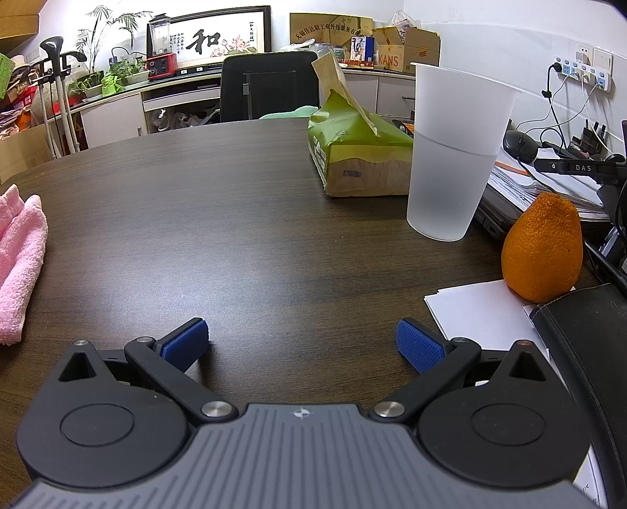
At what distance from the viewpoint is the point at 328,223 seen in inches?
9.37

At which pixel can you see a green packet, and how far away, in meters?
(361, 156), 0.248 meters

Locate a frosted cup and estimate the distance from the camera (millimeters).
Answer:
[454,156], 175 millimeters

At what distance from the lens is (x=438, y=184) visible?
0.642 ft

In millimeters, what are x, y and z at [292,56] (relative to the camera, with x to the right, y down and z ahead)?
(-55, -873, 1064)

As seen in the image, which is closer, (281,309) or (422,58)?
(281,309)

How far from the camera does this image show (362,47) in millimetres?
1373

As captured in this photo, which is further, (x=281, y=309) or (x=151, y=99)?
(x=151, y=99)

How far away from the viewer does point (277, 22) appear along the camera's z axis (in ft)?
4.92

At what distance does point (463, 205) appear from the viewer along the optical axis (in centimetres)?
19.8

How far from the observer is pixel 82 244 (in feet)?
0.71

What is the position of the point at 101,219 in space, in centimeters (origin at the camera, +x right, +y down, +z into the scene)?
(-21.1, -3.8, 24.9)

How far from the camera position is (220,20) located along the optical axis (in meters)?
1.41

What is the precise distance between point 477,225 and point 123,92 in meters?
1.68

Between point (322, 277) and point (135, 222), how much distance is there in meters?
0.18

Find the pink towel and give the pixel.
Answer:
(17, 258)

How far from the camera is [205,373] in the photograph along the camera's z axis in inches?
5.27

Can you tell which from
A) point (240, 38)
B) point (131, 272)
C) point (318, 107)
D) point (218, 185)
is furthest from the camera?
point (240, 38)

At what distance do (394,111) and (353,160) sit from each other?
1480mm

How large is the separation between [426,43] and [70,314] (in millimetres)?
1900
